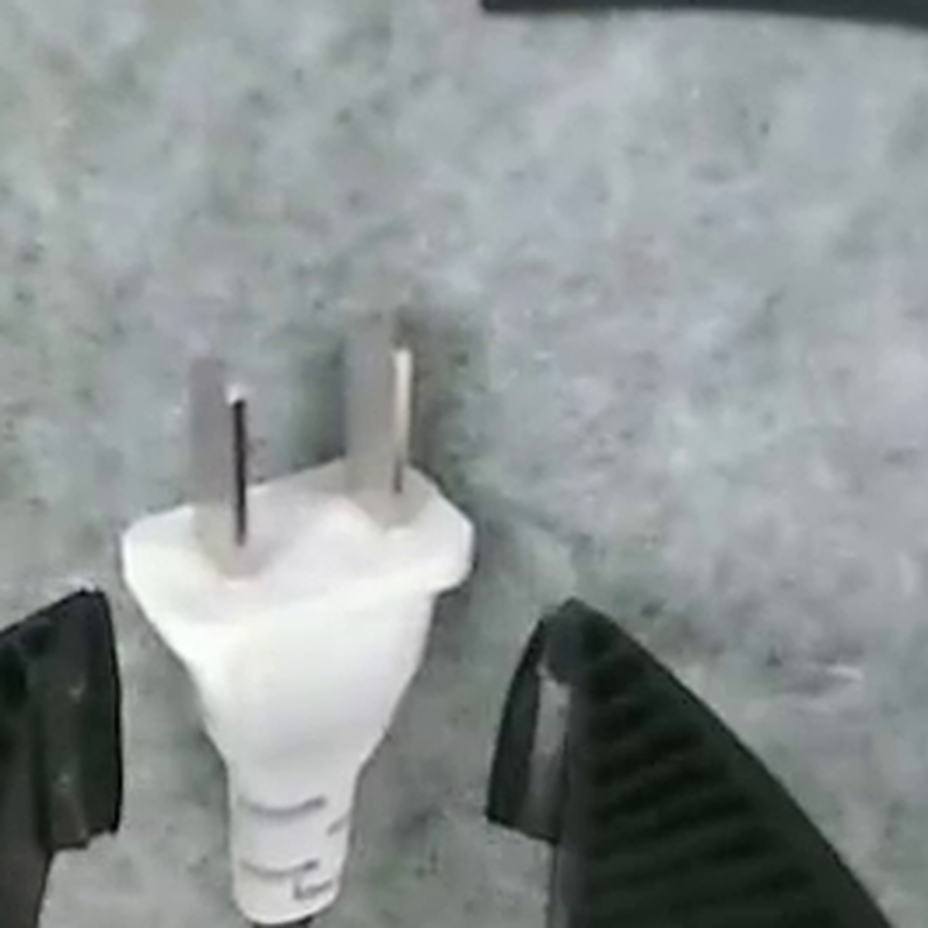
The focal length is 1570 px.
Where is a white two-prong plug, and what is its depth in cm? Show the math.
Location: (295, 586)
Edge pixels: (187, 663), (469, 566)
Size in pixels = sqrt((469 - 187)^2 + (663 - 566)^2) = 298 px
True size ≈ 2.2 cm
Depth = focal length * true size / size in pixels = 1570 * 2.2 / 298 = 11.6 cm
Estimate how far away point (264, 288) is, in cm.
11.6
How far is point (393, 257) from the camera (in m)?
0.114
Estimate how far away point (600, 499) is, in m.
0.121
